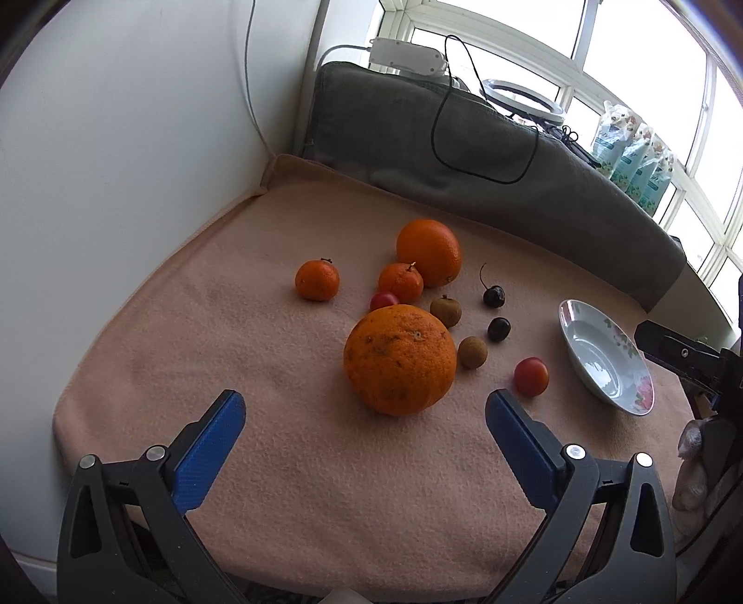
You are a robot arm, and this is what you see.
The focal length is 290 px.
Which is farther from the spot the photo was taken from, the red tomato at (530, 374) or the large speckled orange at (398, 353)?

red tomato

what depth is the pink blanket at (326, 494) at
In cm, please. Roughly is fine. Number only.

13

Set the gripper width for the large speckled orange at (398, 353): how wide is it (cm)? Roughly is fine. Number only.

7

